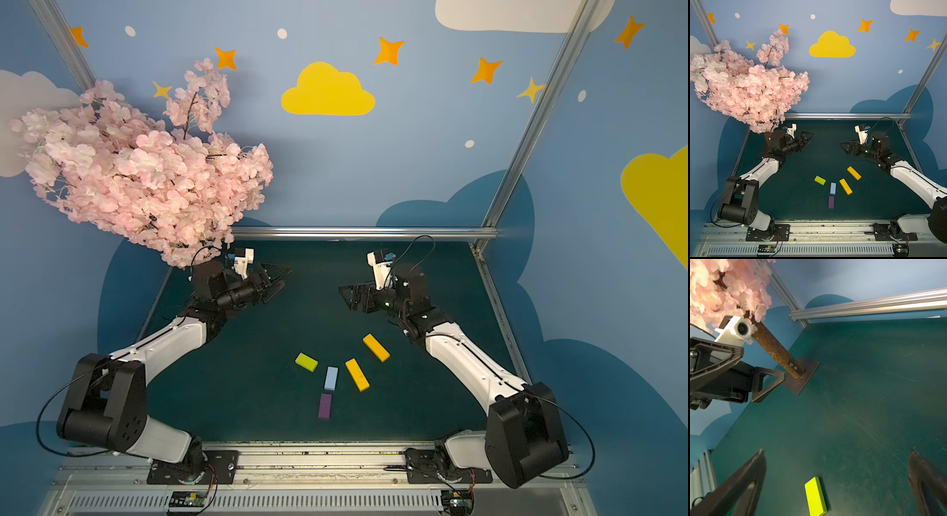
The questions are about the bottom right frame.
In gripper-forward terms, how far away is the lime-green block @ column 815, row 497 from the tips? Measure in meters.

Around 0.104 m forward.

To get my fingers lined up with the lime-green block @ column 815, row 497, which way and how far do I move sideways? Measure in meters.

It comes to 0.037 m left.

